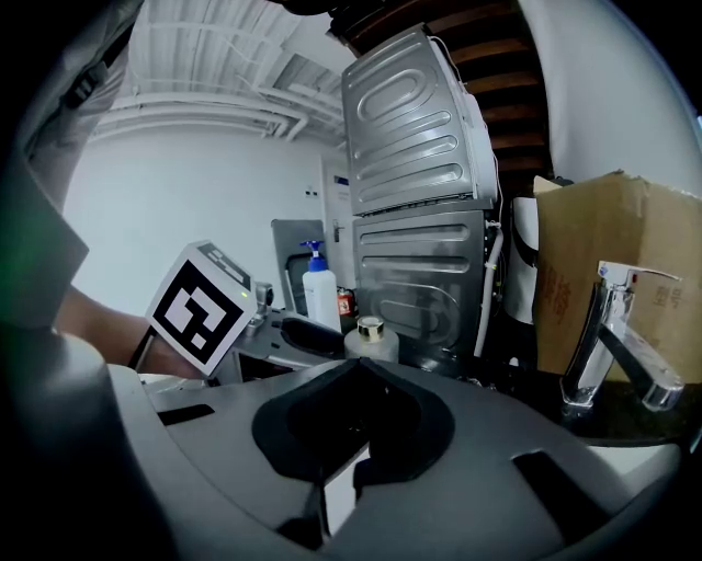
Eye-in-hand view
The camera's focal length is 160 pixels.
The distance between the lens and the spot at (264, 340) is 12.0 cm.
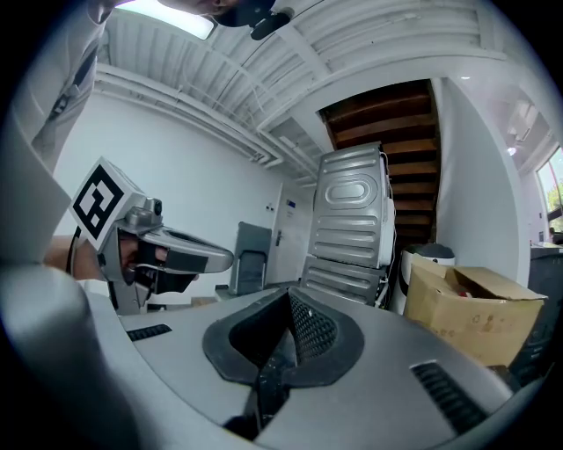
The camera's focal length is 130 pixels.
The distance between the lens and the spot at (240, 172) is 200.7 cm.
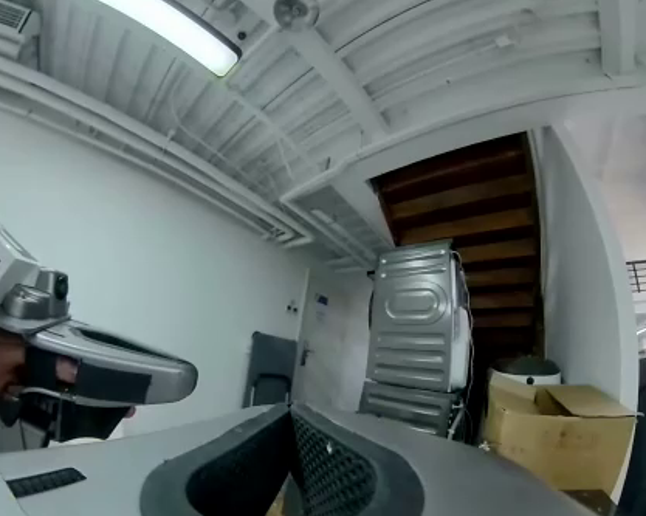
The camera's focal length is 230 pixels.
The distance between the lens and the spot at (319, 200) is 253.4 cm.
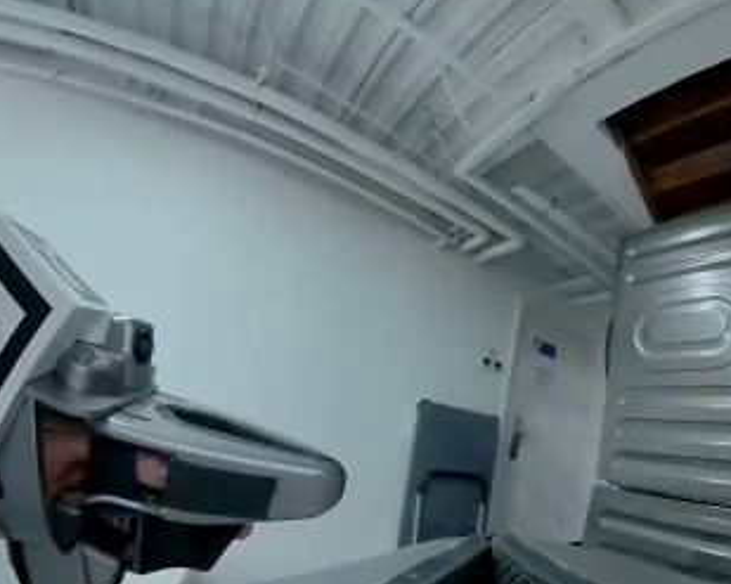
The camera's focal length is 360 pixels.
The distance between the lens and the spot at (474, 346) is 239.3 cm.
